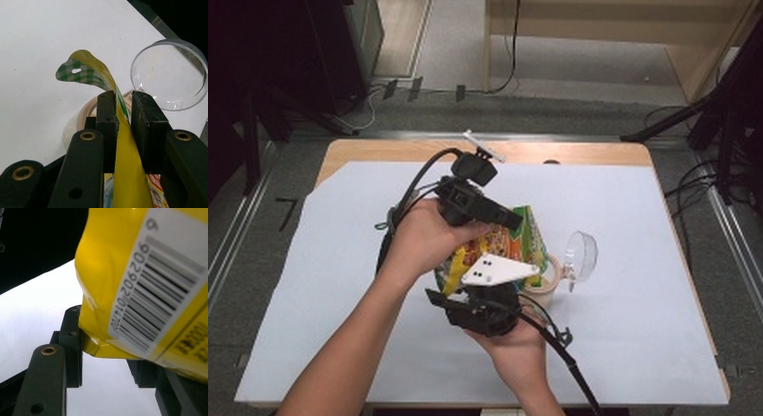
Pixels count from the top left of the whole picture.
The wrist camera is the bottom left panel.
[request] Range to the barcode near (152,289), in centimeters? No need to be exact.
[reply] About 5 cm.
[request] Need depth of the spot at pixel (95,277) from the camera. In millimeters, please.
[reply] The spot at pixel (95,277) sits about 65 mm away.
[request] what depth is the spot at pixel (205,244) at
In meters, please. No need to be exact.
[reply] I'd say 0.04 m.
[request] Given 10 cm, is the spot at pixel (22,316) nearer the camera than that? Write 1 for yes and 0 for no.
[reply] 0
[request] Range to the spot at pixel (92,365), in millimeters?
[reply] I'd say 234 mm.
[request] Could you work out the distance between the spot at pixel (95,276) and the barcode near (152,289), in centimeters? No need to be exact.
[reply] It comes to 2 cm.
